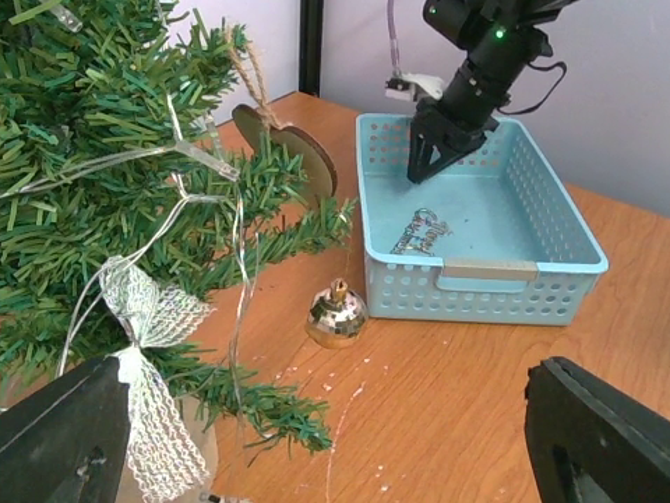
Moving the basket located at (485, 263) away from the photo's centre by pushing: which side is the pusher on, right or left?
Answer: left
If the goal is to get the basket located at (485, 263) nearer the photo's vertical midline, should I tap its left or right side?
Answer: right
